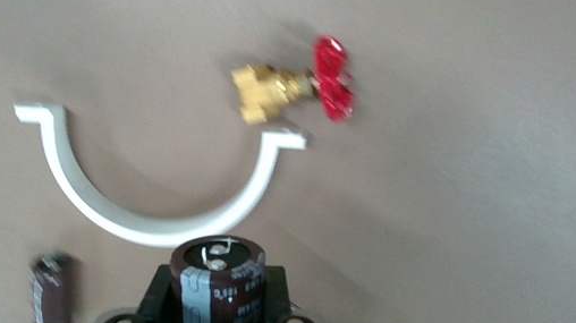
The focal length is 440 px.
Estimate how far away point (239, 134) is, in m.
0.312
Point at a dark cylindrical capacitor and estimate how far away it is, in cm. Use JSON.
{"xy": [53, 270], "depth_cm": 33.6}
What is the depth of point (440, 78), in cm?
28.7
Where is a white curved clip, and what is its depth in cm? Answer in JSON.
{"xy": [144, 230], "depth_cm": 31.8}
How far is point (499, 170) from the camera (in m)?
0.298
